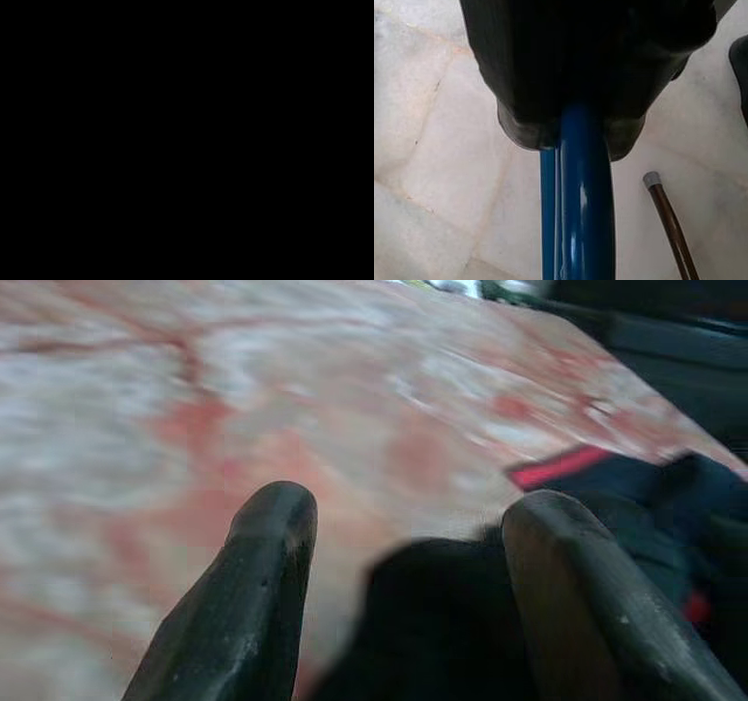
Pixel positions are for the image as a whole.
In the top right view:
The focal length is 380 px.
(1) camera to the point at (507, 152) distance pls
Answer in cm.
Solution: 60cm.
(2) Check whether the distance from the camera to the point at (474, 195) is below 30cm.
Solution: Nope.
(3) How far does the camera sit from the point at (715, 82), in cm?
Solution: 60cm.
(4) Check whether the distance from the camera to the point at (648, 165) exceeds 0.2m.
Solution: Yep.
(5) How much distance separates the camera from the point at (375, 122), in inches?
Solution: 24in.
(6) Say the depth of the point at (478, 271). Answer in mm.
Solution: 580mm.
